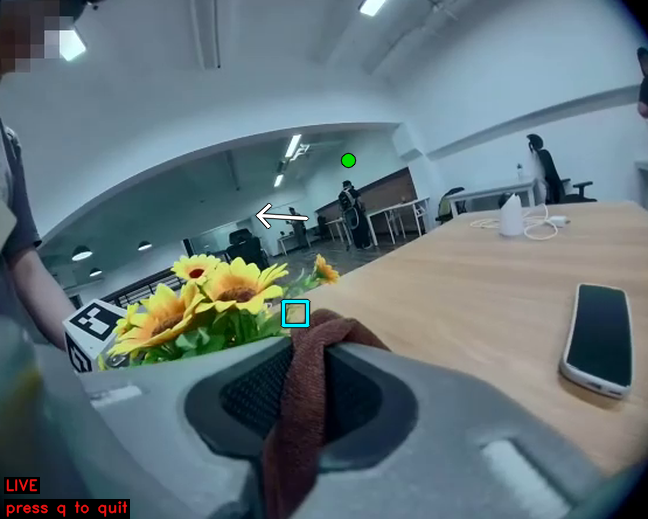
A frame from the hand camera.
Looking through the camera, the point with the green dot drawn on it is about 424 cm away.
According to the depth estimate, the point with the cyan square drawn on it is 39 cm from the camera.
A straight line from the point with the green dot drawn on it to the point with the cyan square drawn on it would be 477 cm long.
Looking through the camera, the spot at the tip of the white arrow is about 438 cm away.
